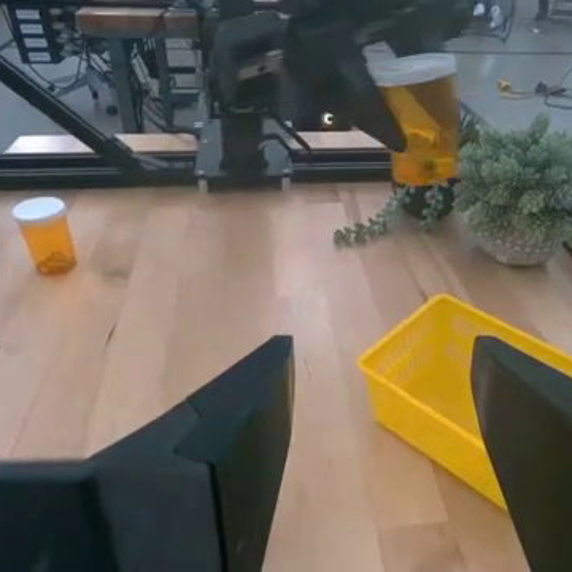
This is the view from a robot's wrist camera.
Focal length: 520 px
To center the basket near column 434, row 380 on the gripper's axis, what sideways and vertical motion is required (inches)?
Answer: 2.8 right, 6.3 down
